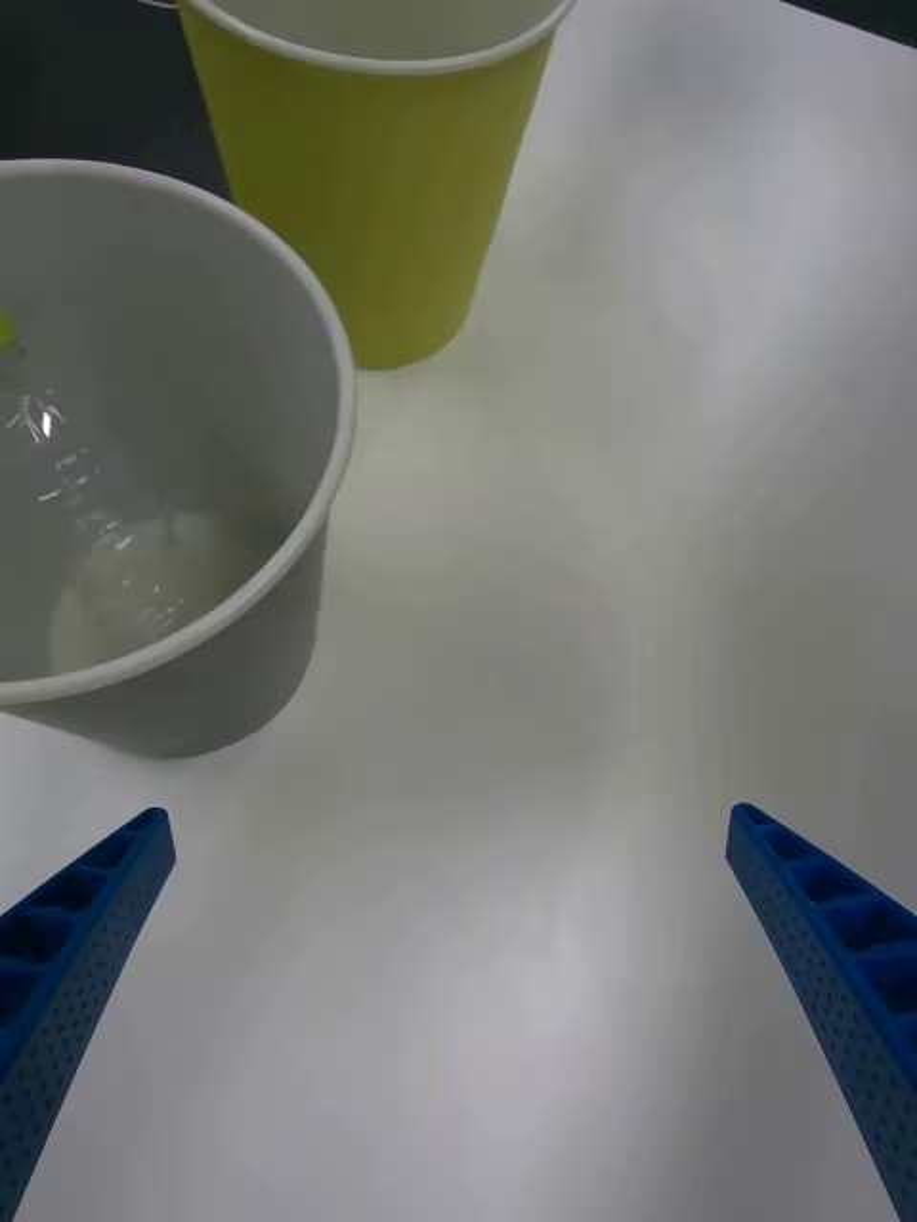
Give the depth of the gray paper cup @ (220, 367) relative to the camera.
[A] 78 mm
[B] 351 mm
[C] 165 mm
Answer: [B] 351 mm
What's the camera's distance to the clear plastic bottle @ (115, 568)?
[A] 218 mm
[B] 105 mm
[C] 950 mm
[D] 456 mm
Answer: [D] 456 mm
